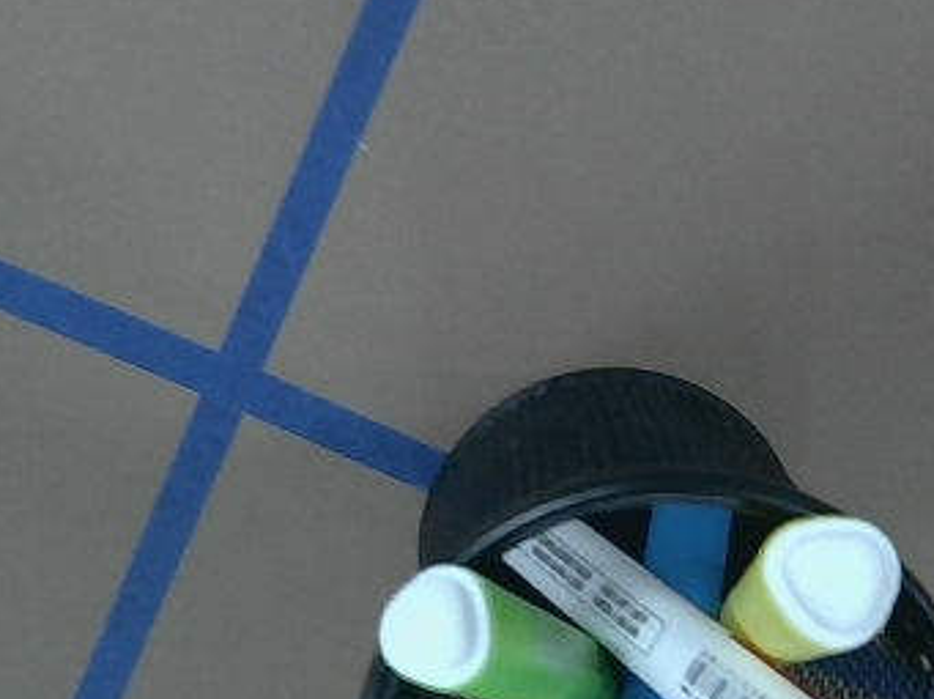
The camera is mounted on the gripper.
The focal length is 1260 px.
The yellow marker at pixel (817, 593) lies at roughly 6.2 inches from the camera.
The photo places the light green marker at pixel (464, 640) at a depth of 6.4 inches.
Straight-line distance, the light green marker at pixel (464, 640) to the yellow marker at pixel (817, 593): 1.8 inches.
The yellow marker at pixel (817, 593) measures 0.7 inches across.
